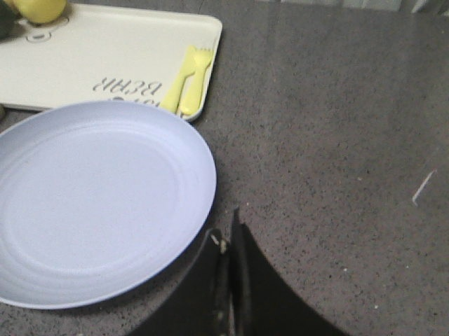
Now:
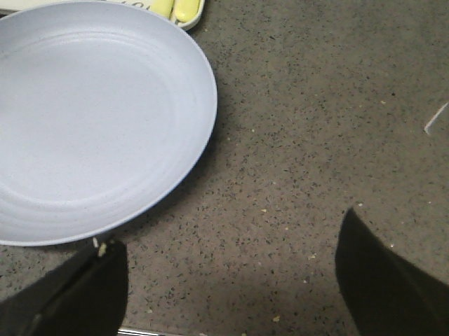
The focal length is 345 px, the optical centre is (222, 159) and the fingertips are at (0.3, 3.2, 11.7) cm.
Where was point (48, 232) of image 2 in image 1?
[64, 297]
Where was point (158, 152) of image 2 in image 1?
[164, 224]
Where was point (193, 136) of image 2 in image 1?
[196, 210]
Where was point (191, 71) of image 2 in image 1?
[193, 154]
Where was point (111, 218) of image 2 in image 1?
[121, 284]
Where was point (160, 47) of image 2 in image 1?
[167, 136]
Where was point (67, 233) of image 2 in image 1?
[82, 298]
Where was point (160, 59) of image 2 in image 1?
[167, 145]
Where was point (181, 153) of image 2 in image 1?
[185, 224]
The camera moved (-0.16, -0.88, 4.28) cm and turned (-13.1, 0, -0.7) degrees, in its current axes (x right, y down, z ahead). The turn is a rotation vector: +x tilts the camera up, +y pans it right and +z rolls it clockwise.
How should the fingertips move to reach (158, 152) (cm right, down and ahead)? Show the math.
In image 1: (164, 224)
Lens distortion: small
Without the rotation = (164, 224) rotated by (13.1, 0, 0.7) degrees = (165, 144)
Parallax in y = 144 − 152 = -8 px, too small to triangulate
Estimated depth ≈ 27.4 cm
Right of the camera = (x − centre x) × depth ÷ focal length = (158 − 222) × 27.4 ÷ 345 = -5.1 cm
Down from the camera = (y − centre y) × depth ÷ focal length = (152 − 159) × 27.4 ÷ 345 = -0.6 cm
Offset = (right, down, depth) − fingertips = (-5.1, -0.6, 27.4) − (0.3, 3.2, 11.7) = (-5.4, -3.8, 15.7) cm
Is that point where the fingertips would close? no
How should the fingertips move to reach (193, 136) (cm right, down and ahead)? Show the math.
In image 1: (196, 210)
Lens distortion: small
Without the rotation = (196, 210) rotated by (13.1, 0, 0.7) degrees = (196, 130)
Parallax in y = 130 − 136 = -6 px, too small to triangulate
Estimated depth ≈ 26.2 cm
Right of the camera = (x − centre x) × depth ÷ focal length = (193 − 222) × 26.2 ÷ 345 = -2.2 cm
Down from the camera = (y − centre y) × depth ÷ focal length = (136 − 159) × 26.2 ÷ 345 = -1.7 cm
Offset = (right, down, depth) − fingertips = (-2.2, -1.7, 26.2) − (0.3, 3.2, 11.7) = (-2.5, -4.9, 14.5) cm
Is that point where the fingertips would close? no
